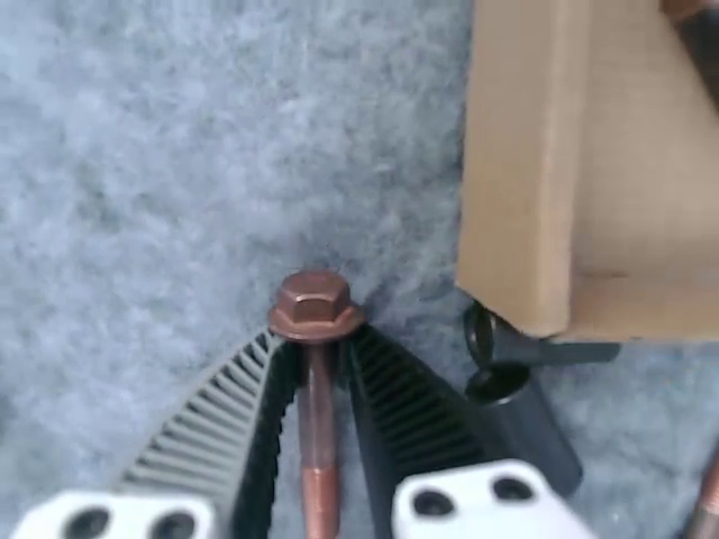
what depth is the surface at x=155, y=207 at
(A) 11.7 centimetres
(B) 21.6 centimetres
A
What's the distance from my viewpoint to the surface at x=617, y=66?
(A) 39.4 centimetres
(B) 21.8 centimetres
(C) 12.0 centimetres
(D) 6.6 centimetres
C
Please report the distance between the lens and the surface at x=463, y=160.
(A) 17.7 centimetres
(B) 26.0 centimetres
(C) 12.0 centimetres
C
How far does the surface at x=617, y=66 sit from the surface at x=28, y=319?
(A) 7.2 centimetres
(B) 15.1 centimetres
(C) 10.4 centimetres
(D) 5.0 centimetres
B
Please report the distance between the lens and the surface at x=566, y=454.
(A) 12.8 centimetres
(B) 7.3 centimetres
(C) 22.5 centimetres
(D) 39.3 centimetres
A
